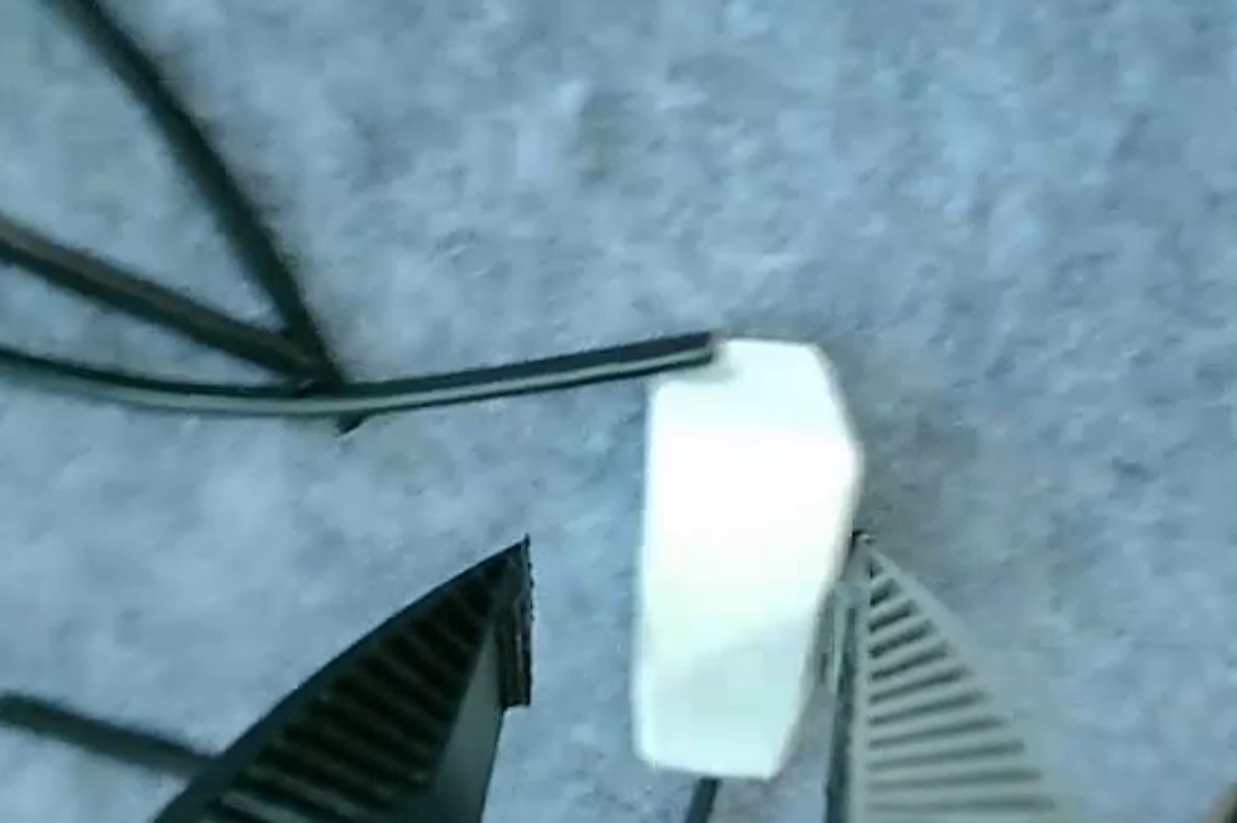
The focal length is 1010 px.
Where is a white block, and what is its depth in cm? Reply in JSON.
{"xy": [741, 551], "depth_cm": 11.0}
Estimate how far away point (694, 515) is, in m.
0.109
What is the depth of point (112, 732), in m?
0.157
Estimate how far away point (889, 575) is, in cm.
11.5
